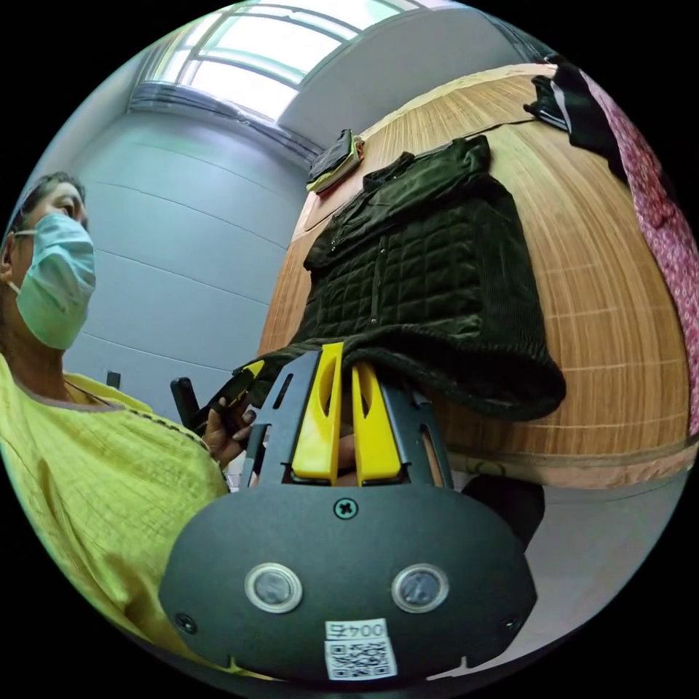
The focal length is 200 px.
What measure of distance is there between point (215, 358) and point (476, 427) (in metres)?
1.34

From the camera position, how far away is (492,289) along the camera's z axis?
8.22 inches

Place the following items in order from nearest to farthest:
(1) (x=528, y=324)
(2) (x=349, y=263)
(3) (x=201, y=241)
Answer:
1. (1) (x=528, y=324)
2. (2) (x=349, y=263)
3. (3) (x=201, y=241)

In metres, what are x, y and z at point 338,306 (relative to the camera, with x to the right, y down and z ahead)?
(-0.029, -0.110, 0.431)

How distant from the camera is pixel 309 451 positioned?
0.07 metres

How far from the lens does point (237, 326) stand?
1.19 metres

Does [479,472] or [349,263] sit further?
[349,263]

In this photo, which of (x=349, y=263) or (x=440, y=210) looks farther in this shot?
(x=349, y=263)

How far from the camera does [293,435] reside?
0.227 ft

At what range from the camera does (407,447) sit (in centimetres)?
6.6

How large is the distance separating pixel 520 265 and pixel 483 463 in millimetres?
237

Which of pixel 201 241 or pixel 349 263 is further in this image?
pixel 201 241

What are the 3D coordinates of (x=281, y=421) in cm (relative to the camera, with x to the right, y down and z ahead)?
(-2.8, 2.5, 7.4)

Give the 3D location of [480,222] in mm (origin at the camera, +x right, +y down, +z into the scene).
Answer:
(189, -198, 225)

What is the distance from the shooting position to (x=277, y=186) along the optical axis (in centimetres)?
130.3

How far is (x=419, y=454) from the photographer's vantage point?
2.51 inches

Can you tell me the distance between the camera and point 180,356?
0.95 meters

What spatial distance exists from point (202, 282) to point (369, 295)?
48.33 inches

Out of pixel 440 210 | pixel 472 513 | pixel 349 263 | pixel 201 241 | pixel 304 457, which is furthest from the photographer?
pixel 201 241

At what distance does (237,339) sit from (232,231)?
77.8 centimetres

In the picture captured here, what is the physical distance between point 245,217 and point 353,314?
1.46 metres

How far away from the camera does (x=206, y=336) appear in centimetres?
106.3

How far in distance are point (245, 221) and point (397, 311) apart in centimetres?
151.8
